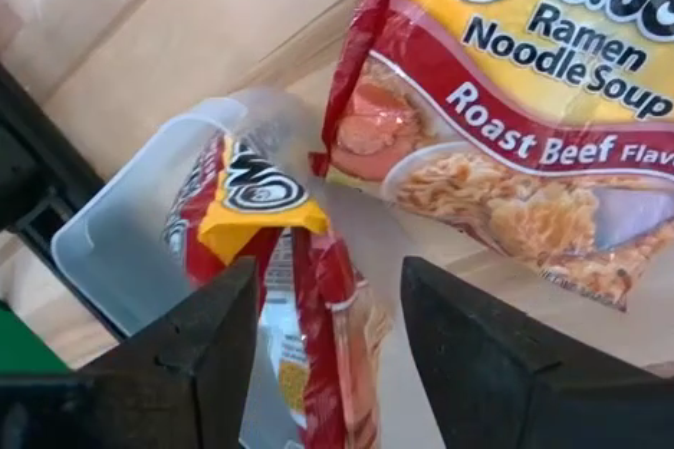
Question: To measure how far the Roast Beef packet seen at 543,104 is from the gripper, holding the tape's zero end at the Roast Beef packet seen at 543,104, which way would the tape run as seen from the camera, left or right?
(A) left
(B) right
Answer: (A) left

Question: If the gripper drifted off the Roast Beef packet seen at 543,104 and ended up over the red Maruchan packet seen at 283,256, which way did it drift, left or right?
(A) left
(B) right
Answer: (A) left

